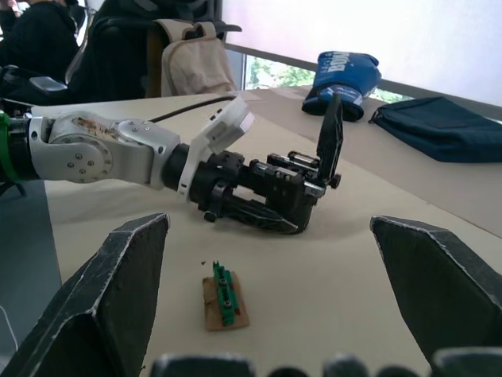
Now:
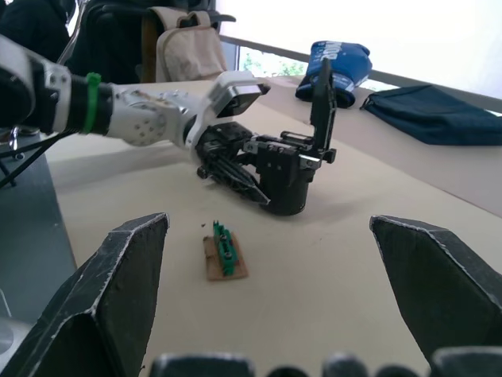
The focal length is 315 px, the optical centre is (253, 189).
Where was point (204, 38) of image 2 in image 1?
[209, 49]
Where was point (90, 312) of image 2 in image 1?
on the gripper
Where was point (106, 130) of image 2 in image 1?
moved
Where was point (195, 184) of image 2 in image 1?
[196, 213]
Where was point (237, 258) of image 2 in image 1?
[237, 306]
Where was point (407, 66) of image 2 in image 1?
[417, 75]
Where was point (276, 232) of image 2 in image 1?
[280, 271]
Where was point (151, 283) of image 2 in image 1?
on the gripper
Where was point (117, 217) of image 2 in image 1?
hidden
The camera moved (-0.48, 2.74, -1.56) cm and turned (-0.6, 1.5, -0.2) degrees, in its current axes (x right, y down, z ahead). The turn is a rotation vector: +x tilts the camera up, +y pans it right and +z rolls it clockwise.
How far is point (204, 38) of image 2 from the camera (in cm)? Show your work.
Match in image 1: (209, 49)
Lens distortion: small
Without the rotation = (209, 49) rotated by (0.6, -1.5, 0.2) degrees = (201, 44)
Parallax in y = 44 − 38 = 6 px, too small to triangulate
Depth by eye ≈ 99.5 cm
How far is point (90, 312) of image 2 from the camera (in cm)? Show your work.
Match in image 1: it moves with the camera, so can't triangulate
Depth by eye ≈ 5.6 cm
